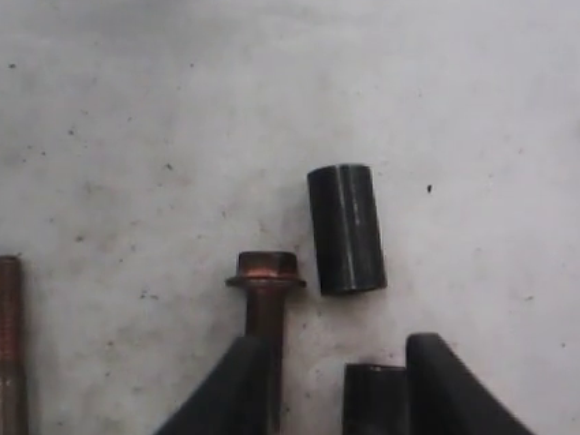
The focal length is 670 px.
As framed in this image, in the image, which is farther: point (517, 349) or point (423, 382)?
point (517, 349)

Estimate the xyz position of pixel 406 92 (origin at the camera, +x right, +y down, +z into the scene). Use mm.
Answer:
(36, -40, 207)

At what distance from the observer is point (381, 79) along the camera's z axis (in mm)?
207

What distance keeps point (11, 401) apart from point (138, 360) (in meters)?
0.031

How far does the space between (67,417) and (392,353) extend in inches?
3.47

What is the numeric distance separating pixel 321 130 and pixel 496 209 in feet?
0.194

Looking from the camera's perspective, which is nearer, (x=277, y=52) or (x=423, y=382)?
(x=423, y=382)

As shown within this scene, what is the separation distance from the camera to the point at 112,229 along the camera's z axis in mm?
191

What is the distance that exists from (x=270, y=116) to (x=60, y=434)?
4.07 inches

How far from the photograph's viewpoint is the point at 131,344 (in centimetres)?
18.5

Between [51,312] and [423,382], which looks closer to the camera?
[423,382]

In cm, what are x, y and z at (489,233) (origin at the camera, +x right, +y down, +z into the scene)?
(6.1, 0.5, 20.0)

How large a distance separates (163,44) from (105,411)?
0.105m

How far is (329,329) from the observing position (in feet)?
0.626

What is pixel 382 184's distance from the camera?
0.200m

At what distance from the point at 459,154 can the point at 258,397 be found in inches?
5.05

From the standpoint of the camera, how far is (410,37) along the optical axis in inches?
8.30

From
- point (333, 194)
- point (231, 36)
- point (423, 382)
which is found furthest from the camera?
point (231, 36)

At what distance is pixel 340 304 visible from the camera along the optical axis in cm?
19.2

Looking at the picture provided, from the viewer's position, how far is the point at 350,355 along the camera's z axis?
190 mm

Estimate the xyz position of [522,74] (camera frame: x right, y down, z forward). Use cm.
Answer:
(7.5, -4.7, 21.2)

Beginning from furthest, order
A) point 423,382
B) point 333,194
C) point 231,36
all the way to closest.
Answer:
point 231,36 → point 333,194 → point 423,382

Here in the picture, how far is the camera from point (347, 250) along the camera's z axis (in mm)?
180
